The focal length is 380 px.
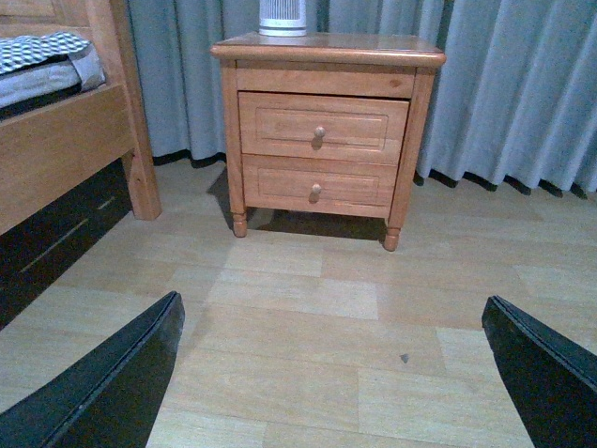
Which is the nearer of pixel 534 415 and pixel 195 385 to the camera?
pixel 534 415

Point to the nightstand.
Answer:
[355,47]

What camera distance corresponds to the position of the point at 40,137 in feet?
2.186

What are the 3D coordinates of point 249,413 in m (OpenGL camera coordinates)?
(-0.078, -0.301, -0.586)

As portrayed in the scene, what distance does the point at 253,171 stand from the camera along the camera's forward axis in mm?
911

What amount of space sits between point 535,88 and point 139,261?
1.213m

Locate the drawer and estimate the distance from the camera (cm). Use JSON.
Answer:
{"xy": [281, 126], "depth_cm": 84.8}

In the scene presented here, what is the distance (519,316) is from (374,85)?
749mm

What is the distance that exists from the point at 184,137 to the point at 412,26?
814 millimetres

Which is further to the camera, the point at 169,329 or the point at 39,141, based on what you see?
the point at 39,141

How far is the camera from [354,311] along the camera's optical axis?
79.6 centimetres

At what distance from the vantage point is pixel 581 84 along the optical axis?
1.045m

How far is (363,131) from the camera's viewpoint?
822mm

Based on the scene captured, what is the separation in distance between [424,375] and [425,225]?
546 mm

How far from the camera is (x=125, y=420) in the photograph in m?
0.074

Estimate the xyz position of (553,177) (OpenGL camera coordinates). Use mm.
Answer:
(831, 150, -1213)

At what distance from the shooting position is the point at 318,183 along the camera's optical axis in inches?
35.38

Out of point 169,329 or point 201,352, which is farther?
point 201,352

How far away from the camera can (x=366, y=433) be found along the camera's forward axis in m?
0.563
